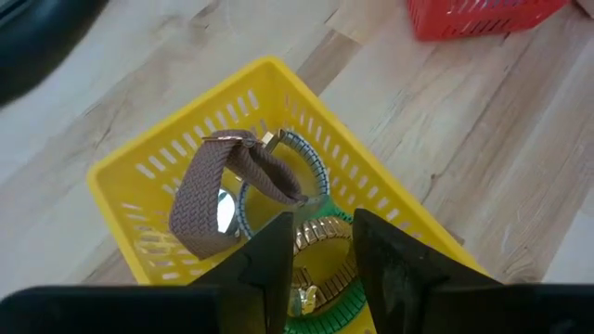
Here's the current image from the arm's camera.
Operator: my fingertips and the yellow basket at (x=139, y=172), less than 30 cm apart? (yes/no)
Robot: Yes.
